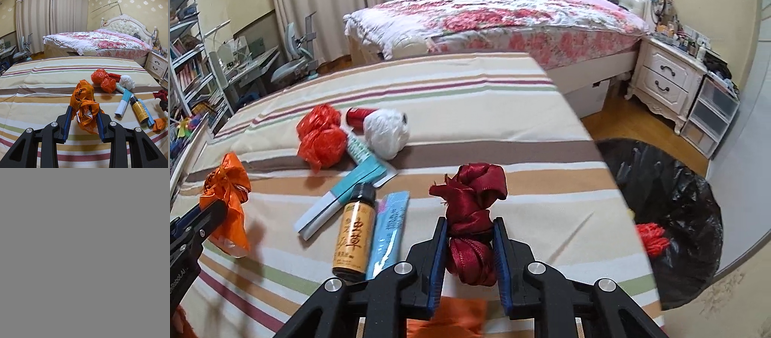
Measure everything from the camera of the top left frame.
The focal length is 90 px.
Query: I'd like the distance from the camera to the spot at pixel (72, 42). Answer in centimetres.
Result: 72cm
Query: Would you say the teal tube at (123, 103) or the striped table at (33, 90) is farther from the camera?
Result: the striped table
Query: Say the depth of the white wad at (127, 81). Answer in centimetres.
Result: 22cm
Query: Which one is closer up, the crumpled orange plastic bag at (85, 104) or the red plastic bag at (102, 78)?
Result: the crumpled orange plastic bag
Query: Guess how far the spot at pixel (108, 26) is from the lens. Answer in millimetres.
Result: 2269mm
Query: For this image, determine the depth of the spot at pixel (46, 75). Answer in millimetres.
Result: 290mm
